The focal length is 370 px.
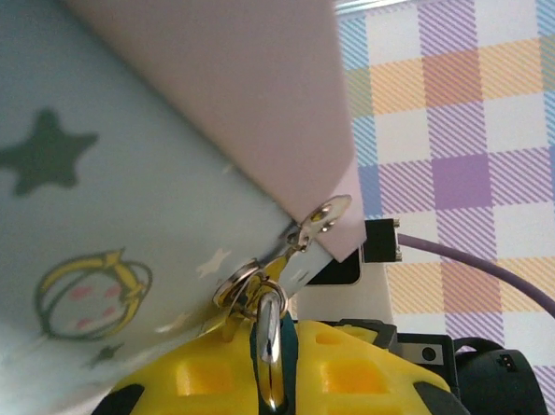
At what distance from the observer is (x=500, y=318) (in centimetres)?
60.8

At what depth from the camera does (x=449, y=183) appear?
62.5 centimetres

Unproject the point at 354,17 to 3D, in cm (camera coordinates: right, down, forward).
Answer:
(14.0, -34.6, 65.9)

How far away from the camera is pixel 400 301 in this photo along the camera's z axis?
0.645 meters

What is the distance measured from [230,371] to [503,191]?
2.173 ft

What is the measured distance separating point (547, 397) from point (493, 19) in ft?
2.058

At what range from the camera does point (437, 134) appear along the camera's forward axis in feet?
2.063

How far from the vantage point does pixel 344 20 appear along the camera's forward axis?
664 millimetres

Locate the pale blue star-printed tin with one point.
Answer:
[92, 167]

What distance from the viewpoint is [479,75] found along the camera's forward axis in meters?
0.612

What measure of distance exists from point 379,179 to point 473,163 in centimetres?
15.4

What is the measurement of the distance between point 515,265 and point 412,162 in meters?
0.236

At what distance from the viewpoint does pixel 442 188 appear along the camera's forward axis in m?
0.628

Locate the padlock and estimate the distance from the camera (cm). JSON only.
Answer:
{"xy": [271, 354], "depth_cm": 7.0}

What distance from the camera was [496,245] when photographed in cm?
60.8

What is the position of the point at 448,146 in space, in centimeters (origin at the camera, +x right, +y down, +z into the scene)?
(29.1, -10.4, 62.5)

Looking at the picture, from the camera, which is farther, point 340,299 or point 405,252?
point 405,252

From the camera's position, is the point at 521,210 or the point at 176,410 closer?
the point at 176,410

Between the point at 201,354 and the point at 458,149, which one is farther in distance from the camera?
the point at 458,149
